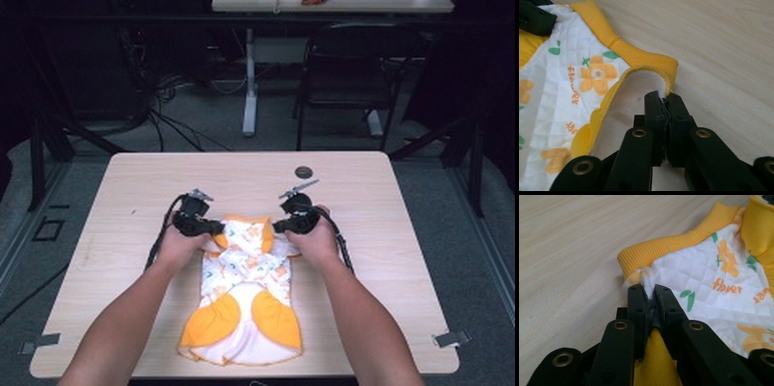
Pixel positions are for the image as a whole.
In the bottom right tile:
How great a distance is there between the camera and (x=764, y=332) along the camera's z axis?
0.347 ft

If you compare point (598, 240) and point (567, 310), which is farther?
point (598, 240)

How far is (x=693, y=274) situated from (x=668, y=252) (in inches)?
0.81

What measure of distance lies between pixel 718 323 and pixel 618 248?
96 millimetres

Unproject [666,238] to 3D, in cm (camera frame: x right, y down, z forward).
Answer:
(1.2, -3.4, 11.3)

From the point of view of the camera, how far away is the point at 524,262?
12.3 cm

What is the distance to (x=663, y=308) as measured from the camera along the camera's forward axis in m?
0.080

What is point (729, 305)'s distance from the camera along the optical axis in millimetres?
121

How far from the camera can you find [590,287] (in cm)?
12.7

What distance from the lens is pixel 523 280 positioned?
11.8 centimetres

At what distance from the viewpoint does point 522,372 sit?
3.85 inches

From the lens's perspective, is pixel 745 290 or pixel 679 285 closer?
pixel 679 285

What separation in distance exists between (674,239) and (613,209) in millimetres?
80

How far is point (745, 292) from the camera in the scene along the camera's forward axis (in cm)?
12.8

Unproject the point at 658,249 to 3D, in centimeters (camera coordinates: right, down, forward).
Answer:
(0.7, -2.5, 10.7)

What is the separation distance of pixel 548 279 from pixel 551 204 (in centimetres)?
7.5
